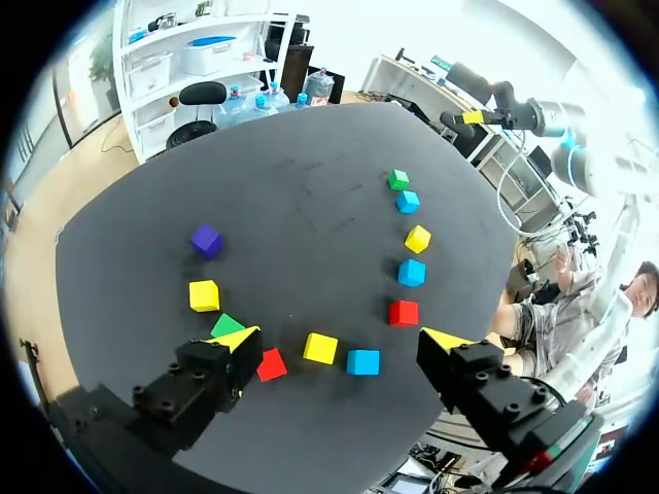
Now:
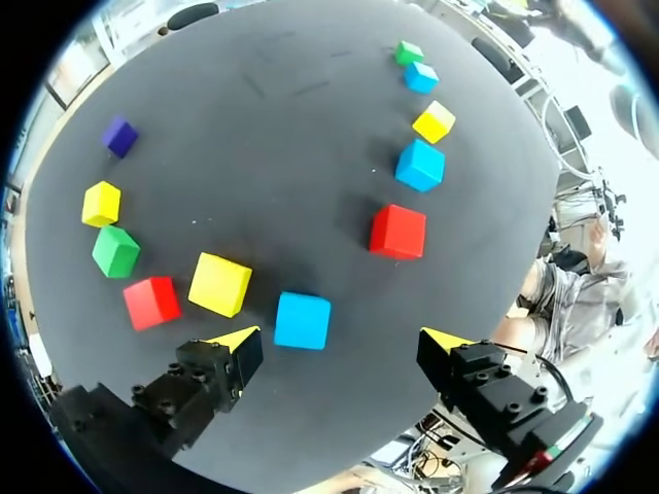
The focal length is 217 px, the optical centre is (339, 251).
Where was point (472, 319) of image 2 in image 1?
hidden
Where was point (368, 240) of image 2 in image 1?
[388, 319]
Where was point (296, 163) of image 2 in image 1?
[345, 279]
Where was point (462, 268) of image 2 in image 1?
[442, 326]
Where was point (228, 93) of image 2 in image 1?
[289, 223]
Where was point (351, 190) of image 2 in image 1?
[376, 293]
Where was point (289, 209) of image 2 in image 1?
[346, 307]
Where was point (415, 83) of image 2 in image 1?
[404, 209]
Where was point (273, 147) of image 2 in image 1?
[330, 269]
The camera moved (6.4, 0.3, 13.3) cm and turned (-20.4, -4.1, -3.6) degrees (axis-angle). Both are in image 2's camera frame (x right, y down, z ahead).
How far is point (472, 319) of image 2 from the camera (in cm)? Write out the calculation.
Same point in image 1: hidden, so can't triangulate
Estimated depth ≈ 18.3 cm
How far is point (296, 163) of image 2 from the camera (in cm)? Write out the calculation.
Same point in image 1: (345, 279)
Lens distortion: too large to triangulate
Estimated depth ≈ 15.8 cm
